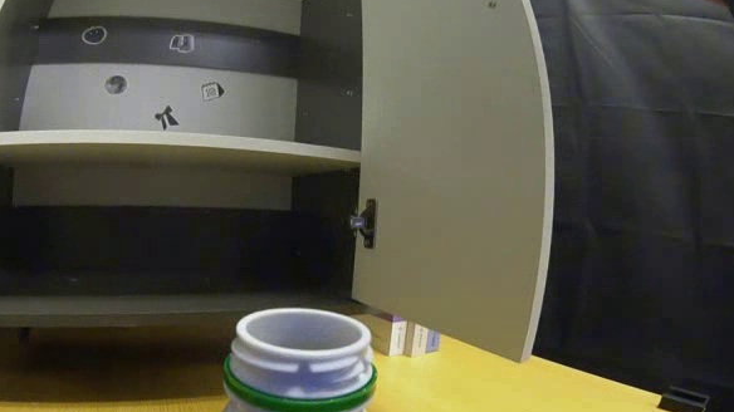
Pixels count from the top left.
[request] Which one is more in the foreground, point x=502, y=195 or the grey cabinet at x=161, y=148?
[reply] point x=502, y=195
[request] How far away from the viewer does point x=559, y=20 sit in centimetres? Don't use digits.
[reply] one hundred thirty centimetres
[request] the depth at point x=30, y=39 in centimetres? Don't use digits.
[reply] forty-three centimetres
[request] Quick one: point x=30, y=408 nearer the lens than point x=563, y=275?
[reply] yes
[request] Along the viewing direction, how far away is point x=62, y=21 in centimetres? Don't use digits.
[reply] fifty centimetres
